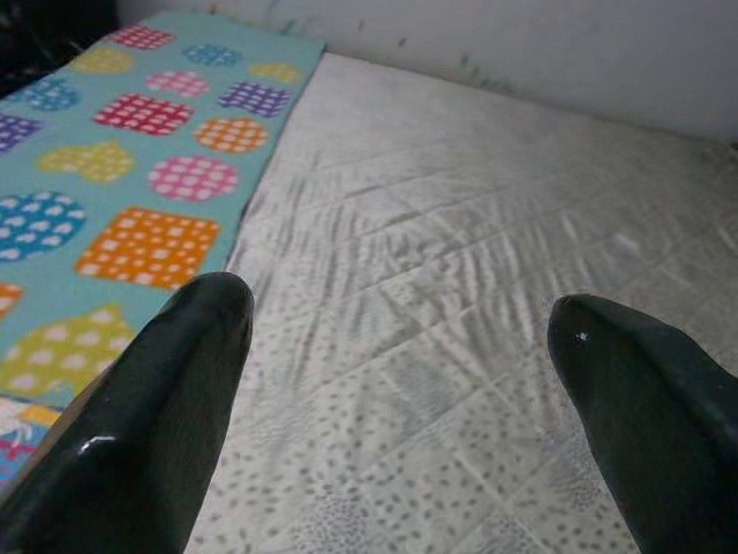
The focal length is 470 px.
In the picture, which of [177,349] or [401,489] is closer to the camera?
[177,349]

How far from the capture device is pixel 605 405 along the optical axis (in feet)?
0.263

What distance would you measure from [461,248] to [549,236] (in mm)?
187

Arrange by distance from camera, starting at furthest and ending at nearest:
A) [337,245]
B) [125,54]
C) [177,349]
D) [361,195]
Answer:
[125,54] → [361,195] → [337,245] → [177,349]

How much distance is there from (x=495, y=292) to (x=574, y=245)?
0.234 meters

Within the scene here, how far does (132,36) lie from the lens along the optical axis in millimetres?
1032

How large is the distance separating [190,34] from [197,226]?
0.731 meters

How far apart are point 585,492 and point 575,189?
26.30 inches

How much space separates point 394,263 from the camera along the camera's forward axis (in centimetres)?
65.9

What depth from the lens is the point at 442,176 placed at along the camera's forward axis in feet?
2.883

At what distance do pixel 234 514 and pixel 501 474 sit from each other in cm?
24.7

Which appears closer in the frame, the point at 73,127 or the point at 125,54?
the point at 73,127

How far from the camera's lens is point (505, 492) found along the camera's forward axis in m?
0.441

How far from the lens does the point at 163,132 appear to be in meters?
0.782

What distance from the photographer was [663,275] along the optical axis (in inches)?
31.14

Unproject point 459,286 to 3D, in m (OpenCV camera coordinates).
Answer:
(0.120, 0.012, 0.650)

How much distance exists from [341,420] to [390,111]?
783 millimetres

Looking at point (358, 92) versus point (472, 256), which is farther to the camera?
point (358, 92)

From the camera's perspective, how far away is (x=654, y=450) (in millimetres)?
68

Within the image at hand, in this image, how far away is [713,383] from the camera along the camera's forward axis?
2.52 inches

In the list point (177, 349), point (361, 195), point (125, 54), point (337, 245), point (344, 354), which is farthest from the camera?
point (125, 54)

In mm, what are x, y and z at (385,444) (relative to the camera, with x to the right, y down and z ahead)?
(13, 161, 453)

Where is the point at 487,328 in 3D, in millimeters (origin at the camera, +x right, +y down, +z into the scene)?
(146, 64, 600)
